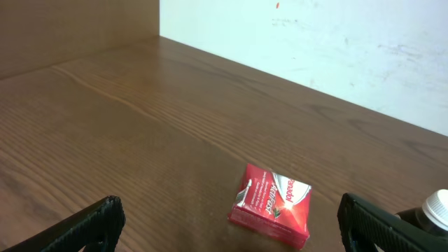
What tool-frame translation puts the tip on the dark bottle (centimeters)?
right: 17.4 cm, down: 8.2 cm and forward: 6.9 cm

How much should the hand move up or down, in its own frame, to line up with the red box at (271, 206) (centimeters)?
down: 11.5 cm

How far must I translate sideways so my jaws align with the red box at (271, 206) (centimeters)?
right: 5.0 cm

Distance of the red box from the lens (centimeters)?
24.8 cm

